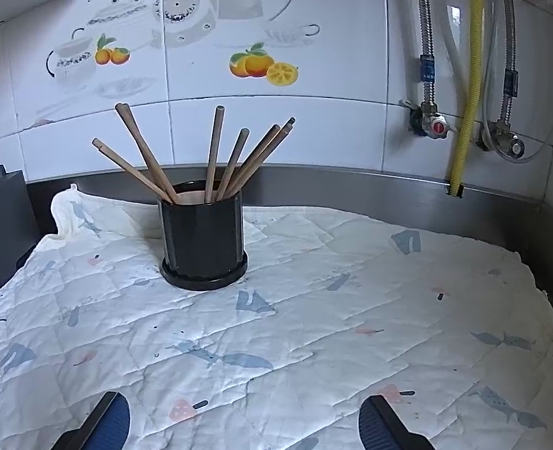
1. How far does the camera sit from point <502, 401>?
approximately 24.2 centimetres
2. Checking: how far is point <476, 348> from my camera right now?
approximately 30.9 centimetres
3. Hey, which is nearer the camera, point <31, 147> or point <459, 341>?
point <459, 341>
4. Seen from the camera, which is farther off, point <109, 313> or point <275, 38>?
point <275, 38>
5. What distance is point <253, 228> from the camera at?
approximately 53.2 centimetres
